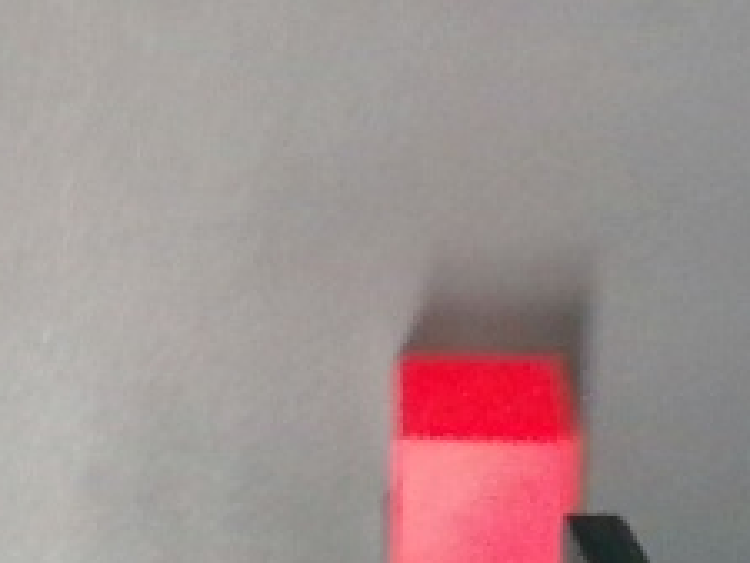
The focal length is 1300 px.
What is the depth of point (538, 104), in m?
0.268
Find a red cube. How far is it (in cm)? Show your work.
Position in the image: (485, 434)
Edge pixels: (391, 471), (578, 476)
Span in the image = sqrt((578 - 391)^2 + (476 - 471)^2) = 187 px
Physical span: about 3.6 cm
Distance = focal length * physical span / span in the image = 1300 * 3.6 / 187 = 25.0 cm
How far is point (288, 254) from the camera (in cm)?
27.9
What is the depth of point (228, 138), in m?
0.273
